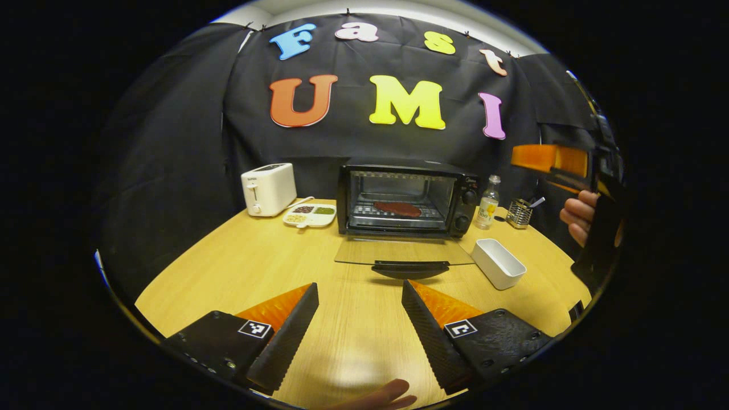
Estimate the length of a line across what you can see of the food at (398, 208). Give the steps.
Actual span: about 13.1 cm
Edges: (374, 205), (421, 211)
Span in pixels = sqrt((421 - 374)^2 + (211 - 205)^2) = 47 px
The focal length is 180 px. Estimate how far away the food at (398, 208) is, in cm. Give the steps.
Distance from the camera = focal length * actual span / span in pixels = 180 * 13.1 / 47 = 50.2 cm
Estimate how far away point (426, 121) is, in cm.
66.6
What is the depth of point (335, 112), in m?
0.652
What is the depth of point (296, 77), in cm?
57.4
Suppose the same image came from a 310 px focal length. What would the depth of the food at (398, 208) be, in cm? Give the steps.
Distance from the camera = focal length * actual span / span in pixels = 310 * 13.1 / 47 = 86.4 cm
